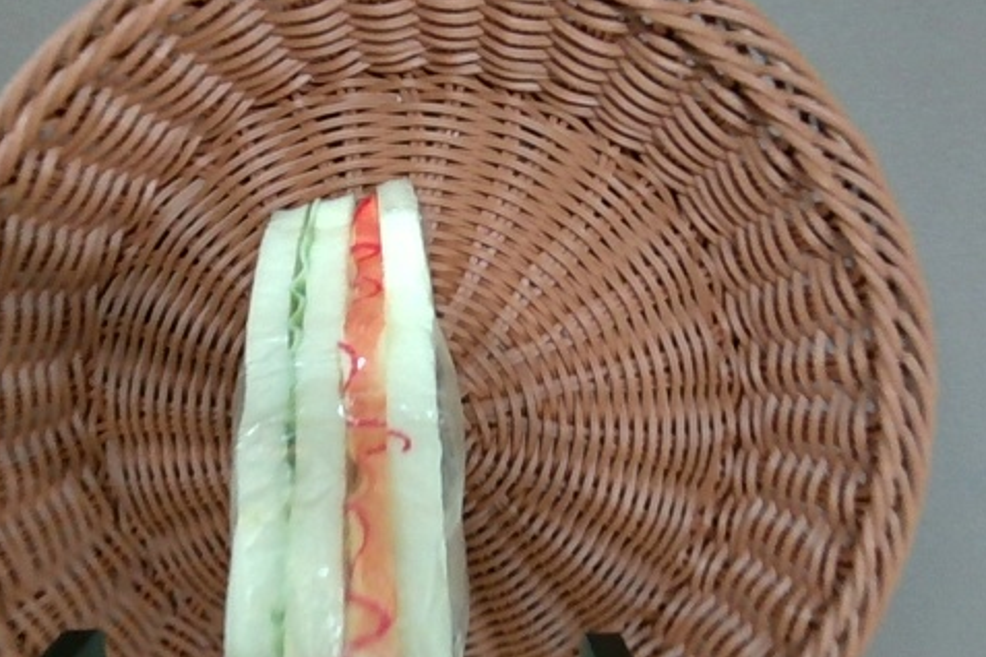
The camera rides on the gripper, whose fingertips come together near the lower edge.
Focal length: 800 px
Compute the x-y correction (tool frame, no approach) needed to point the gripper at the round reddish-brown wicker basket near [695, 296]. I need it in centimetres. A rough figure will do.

11 cm to the right / 7 cm up.

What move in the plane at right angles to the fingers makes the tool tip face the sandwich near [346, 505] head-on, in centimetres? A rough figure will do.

0 cm to the left / 2 cm up.

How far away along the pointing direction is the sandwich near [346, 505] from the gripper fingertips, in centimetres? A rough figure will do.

About 2 cm.

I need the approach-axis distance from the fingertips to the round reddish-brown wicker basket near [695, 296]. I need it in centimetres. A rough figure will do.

About 11 cm.

